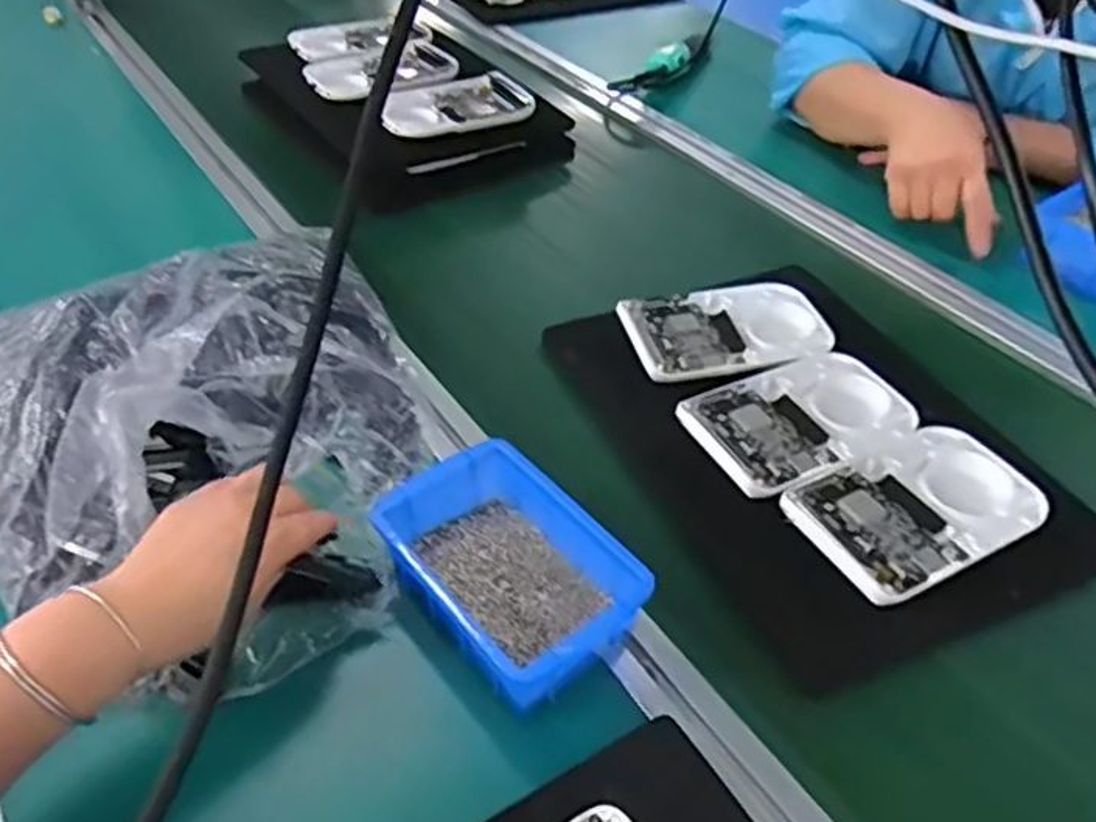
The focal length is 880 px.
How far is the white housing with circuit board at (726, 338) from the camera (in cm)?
68.1
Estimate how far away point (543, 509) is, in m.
0.483
